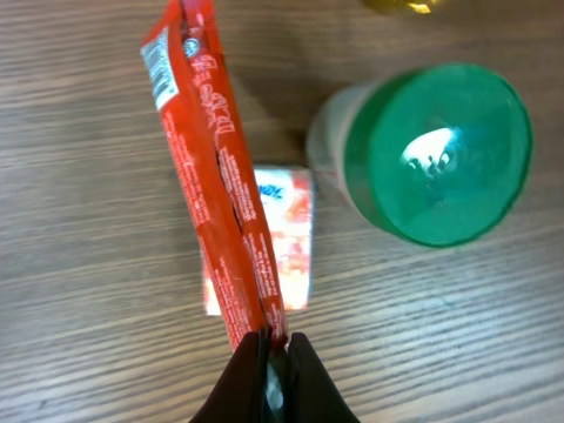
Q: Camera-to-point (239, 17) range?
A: 0.187 m
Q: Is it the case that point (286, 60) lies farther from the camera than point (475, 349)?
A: No
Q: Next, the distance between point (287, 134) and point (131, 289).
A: 0.120 m
